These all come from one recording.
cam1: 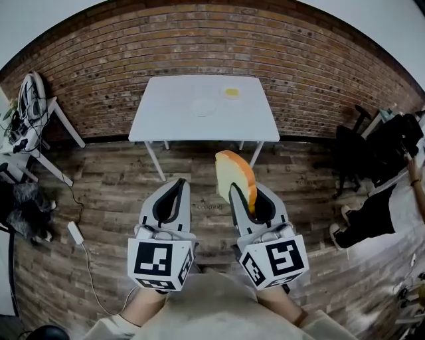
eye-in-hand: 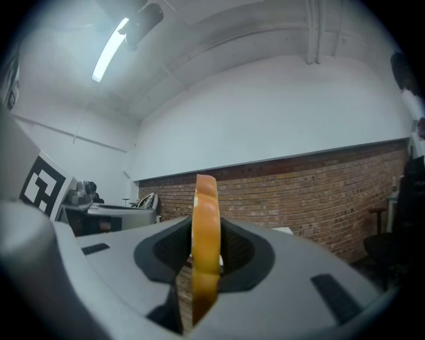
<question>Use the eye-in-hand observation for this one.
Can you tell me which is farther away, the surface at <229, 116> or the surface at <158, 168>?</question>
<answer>The surface at <158, 168></answer>
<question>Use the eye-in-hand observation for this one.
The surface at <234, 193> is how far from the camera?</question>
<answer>107.0 cm</answer>
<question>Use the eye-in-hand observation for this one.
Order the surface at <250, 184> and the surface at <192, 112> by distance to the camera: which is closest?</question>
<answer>The surface at <250, 184></answer>
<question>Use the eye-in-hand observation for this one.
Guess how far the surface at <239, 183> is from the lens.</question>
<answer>107.1 cm</answer>
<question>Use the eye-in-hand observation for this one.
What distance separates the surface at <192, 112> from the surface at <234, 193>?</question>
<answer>129.0 cm</answer>
